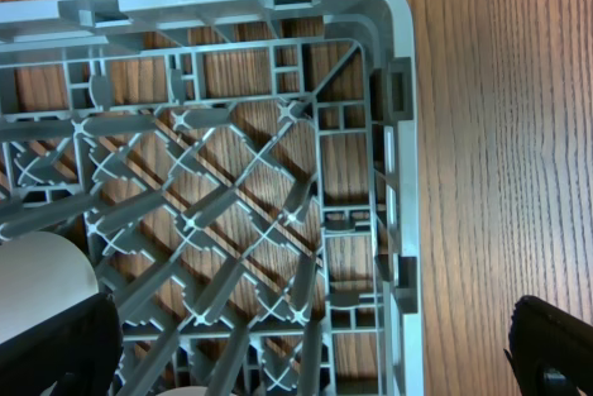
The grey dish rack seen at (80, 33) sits 0.229m from the camera.
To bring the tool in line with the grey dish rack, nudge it left.
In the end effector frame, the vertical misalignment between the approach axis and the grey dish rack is 0.044m up.
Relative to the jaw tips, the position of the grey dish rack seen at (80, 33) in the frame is higher.
